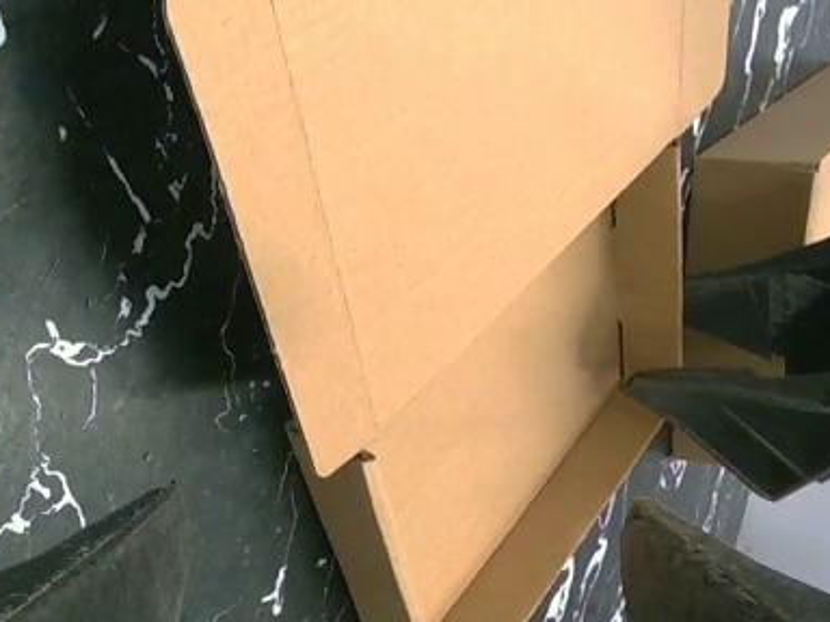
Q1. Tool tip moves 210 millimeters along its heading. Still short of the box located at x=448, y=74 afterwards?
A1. no

